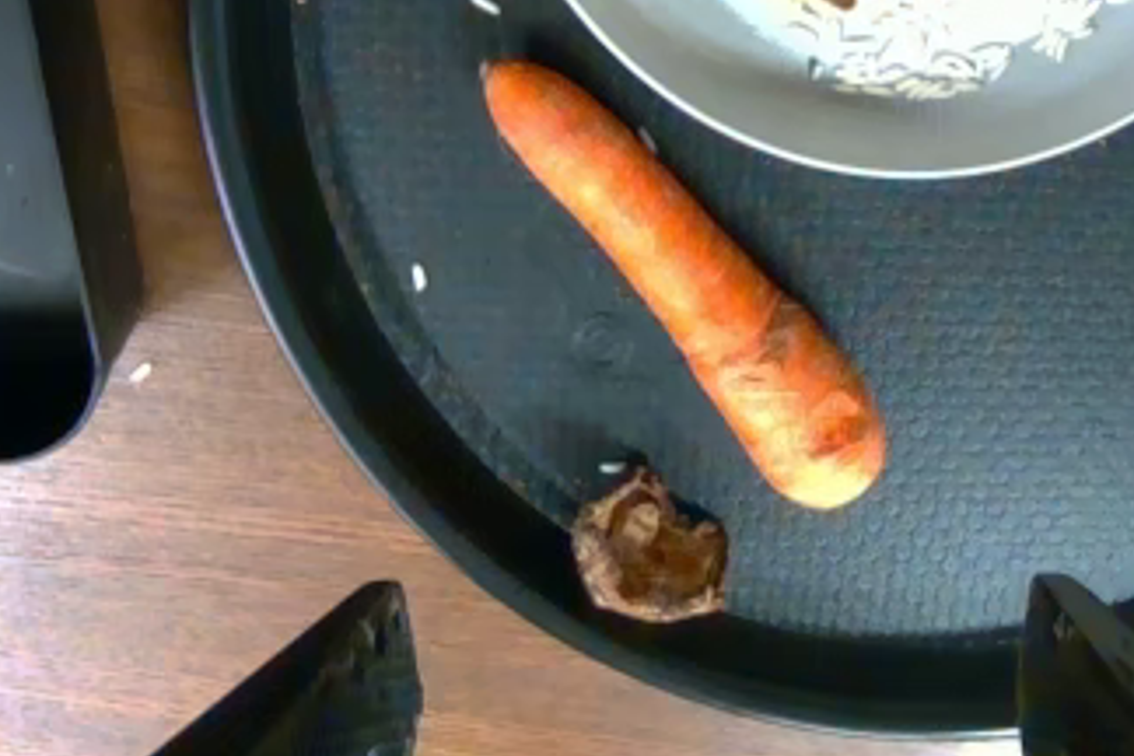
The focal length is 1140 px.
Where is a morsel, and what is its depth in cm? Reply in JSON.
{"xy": [652, 547], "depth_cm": 28.4}
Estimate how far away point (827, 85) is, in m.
0.261
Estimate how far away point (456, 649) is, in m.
0.314
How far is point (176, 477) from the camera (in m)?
0.291
